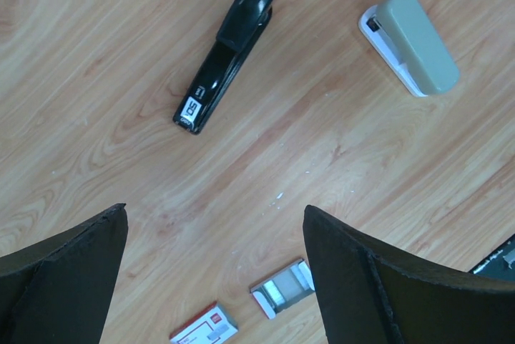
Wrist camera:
Q1. Quick sanity check: is the box @ 210,327 closer than 0.34 metres to the end effector tips?
A) Yes
B) No
A1. A

Q2. Q: lateral offset of the stapler @ 395,25 from the end effector's fingertips.
A) left by 0.16 metres
B) right by 0.16 metres
A2. B

Q3. How deep is the stapler @ 395,25 relative to the fingertips, in the gripper's pointing direction?
A) 0.14 metres
B) 0.19 metres
A3. B

